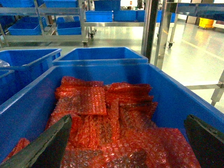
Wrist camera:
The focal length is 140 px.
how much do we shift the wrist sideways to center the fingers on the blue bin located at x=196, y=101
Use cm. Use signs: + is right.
+13.3

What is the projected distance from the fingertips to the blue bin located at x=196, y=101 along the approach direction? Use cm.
12.6

